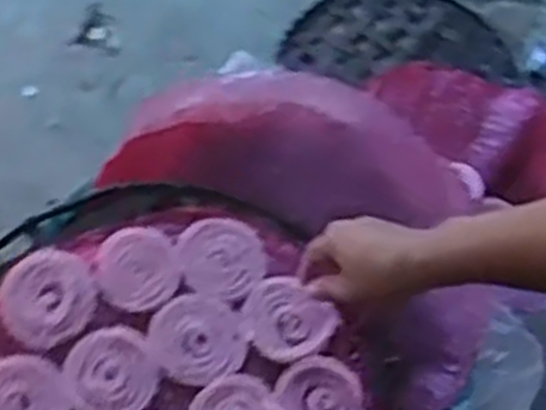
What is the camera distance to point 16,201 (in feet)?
4.812

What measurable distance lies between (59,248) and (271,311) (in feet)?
0.671

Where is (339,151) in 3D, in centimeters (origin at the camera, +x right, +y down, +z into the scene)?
(6.6, -5.4, 95.2)

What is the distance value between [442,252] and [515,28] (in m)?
1.095

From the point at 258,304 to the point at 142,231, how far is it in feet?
0.414

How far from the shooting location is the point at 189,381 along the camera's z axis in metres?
0.814

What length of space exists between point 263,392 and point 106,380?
138 mm

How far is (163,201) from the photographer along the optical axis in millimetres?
883

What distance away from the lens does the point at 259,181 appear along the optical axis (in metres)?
0.941

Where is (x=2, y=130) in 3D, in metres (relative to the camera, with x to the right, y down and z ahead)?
(-0.438, -0.119, 1.486)

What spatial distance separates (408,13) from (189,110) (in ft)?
2.489

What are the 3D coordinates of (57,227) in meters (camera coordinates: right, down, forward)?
(-0.201, 0.022, 0.858)

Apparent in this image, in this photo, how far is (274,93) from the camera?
0.944m

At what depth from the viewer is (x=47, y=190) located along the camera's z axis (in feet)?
4.840

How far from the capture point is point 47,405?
77.5 cm

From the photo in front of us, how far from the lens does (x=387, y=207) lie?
94.8 centimetres

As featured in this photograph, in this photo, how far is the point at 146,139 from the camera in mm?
919
